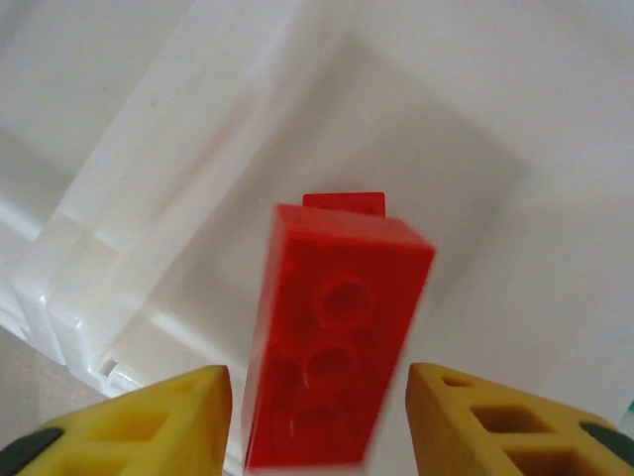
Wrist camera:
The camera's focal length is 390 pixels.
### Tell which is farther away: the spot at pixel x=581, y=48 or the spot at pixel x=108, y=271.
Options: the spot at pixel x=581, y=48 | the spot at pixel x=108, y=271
the spot at pixel x=581, y=48

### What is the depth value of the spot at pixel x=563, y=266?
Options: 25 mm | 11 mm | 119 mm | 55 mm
119 mm

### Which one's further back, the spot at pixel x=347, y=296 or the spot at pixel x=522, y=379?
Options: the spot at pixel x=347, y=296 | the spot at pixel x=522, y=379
the spot at pixel x=522, y=379

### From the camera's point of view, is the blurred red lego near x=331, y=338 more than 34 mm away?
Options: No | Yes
Yes

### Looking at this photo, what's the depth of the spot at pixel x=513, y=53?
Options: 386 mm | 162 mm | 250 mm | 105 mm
162 mm

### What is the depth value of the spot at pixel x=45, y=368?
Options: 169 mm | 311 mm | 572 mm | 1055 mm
169 mm

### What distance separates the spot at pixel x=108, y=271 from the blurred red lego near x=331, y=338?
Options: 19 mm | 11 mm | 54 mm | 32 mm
54 mm

